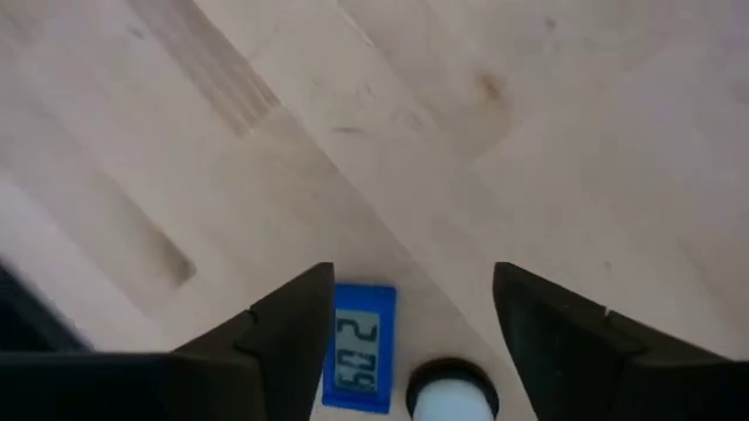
- What vertical offset, in the gripper frame, lies between the display @ (359, 363) and the gripper's approach axis?
- down by 7.6 centimetres
- Relative to my fingertips, how far to the side is the display @ (359, 363)?
- left by 1.8 centimetres
- Measured only along the gripper's pointing direction, how far away from the fingertips is the display @ (359, 363)?
- roughly 4.9 centimetres
